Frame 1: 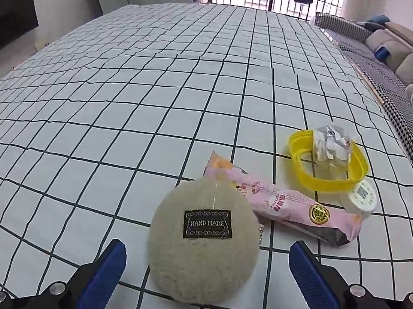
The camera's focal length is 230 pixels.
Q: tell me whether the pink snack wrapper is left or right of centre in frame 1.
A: right
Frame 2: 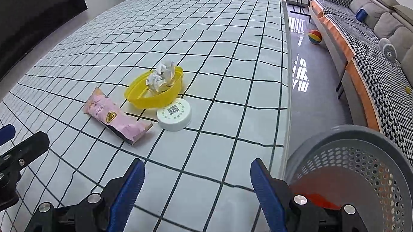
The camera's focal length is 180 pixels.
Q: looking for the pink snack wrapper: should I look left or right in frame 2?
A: left
